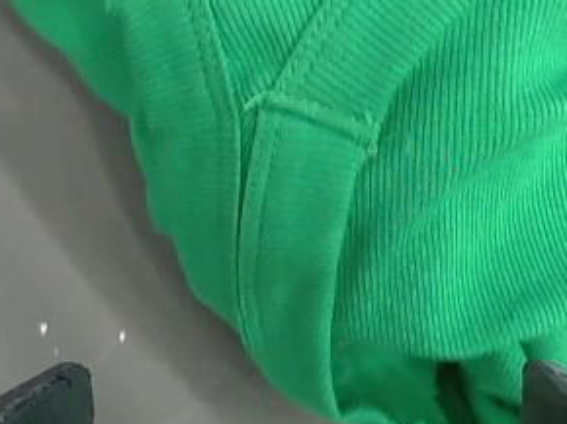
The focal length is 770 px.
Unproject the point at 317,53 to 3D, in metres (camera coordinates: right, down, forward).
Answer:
(0.007, -0.032, 0.162)

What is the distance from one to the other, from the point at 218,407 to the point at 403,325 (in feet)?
0.23

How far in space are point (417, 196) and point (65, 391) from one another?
0.275ft

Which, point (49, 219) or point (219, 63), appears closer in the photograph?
point (219, 63)

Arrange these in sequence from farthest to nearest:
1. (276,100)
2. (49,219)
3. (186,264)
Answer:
(49,219) > (186,264) > (276,100)

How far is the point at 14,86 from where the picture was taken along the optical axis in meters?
0.22

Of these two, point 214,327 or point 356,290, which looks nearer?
point 356,290

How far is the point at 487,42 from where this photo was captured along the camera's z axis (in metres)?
0.17

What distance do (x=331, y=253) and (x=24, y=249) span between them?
0.302 feet

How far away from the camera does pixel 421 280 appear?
0.17m

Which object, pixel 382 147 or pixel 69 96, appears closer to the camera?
pixel 382 147

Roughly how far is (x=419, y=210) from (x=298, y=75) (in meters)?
0.04

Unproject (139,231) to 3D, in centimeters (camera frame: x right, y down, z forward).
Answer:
(-4.1, 0.6, 22.0)

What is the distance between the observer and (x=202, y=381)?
0.21 meters

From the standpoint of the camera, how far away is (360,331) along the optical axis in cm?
17.3

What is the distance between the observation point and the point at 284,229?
0.541 ft

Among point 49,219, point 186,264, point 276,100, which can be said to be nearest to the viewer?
point 276,100

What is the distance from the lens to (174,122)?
0.17m

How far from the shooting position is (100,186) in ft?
0.72

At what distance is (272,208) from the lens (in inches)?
6.48

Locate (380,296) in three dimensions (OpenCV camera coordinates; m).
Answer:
(0.022, 0.019, 0.170)

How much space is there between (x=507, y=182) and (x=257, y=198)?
5.8 centimetres
